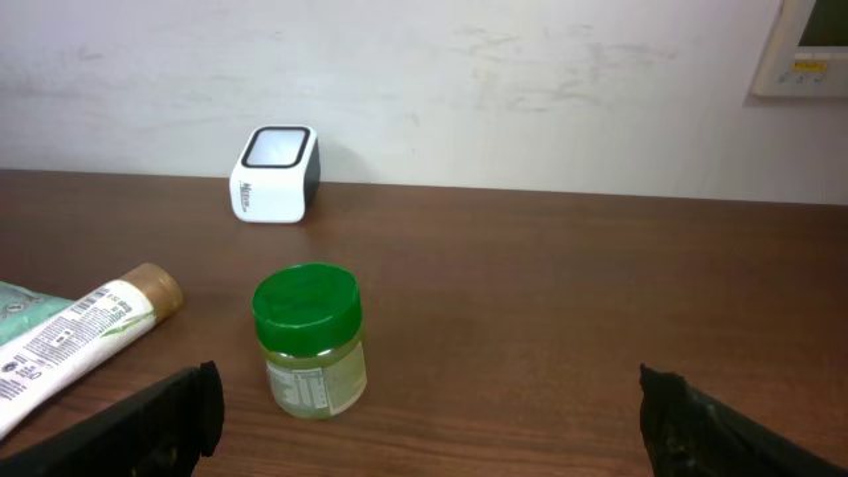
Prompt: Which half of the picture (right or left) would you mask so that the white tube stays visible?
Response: right

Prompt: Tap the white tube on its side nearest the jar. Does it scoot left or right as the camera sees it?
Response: left

